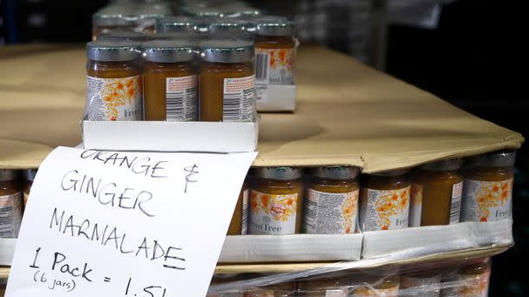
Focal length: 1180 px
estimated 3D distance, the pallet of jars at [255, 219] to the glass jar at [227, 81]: 0.16 meters
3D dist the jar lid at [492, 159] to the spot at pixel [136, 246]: 0.43 meters
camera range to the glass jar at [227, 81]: 1.35 meters
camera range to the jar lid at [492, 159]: 1.38 meters
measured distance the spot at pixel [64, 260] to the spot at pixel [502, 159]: 0.52 meters
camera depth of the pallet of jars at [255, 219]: 1.37 meters
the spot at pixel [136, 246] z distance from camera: 1.33 meters
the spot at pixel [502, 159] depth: 1.38 meters
